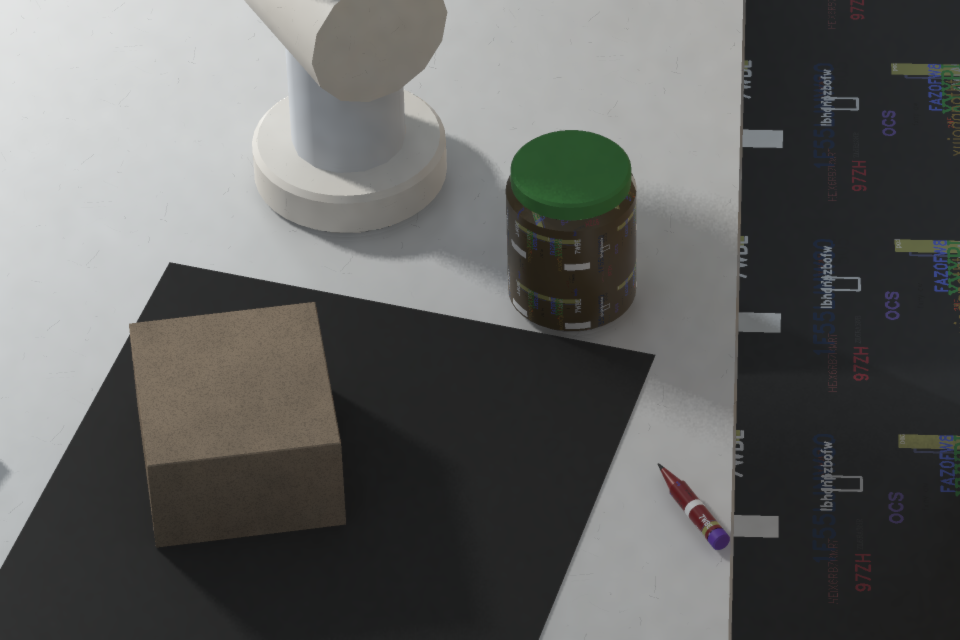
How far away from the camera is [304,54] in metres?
2.851

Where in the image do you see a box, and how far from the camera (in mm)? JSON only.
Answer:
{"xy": [237, 424], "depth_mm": 2704}

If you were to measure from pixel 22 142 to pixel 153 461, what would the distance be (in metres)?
0.446

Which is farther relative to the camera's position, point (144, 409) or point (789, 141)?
point (789, 141)

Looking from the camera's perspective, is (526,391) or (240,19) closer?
(526,391)

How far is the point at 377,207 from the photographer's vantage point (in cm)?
294.5

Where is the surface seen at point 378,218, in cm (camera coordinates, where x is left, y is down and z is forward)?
(7.2, -7.2, 295.1)

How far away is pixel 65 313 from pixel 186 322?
0.156 metres

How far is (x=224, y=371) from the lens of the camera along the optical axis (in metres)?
2.742

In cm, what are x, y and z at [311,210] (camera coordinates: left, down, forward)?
(12.0, -7.8, 294.8)

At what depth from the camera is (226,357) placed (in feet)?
9.030

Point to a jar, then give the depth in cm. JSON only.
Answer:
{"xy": [571, 231], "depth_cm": 280.8}

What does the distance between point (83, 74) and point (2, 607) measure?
1.825 ft

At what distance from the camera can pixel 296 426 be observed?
2701 mm

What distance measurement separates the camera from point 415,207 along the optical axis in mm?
2965

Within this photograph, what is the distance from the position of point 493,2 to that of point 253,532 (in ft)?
1.954

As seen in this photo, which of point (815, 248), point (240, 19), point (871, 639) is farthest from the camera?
point (815, 248)

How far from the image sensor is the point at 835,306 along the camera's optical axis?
396.1cm

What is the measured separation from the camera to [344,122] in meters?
2.926
